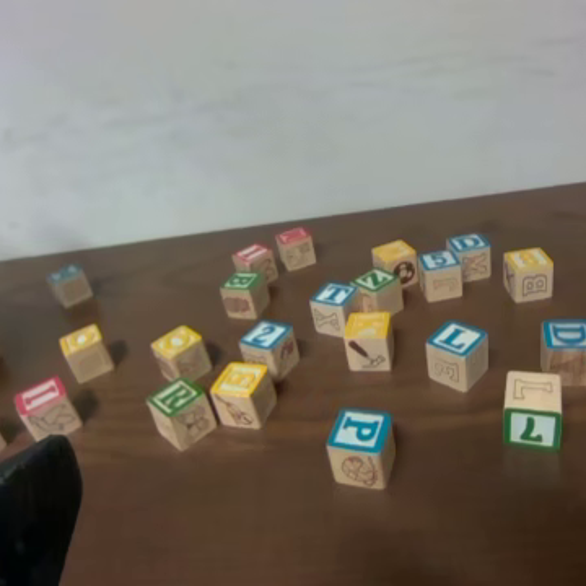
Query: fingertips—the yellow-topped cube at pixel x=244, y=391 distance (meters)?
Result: Around 0.246 m.
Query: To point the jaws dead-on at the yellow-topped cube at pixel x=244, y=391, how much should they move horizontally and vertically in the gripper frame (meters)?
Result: Left by 0.061 m; down by 0.124 m.
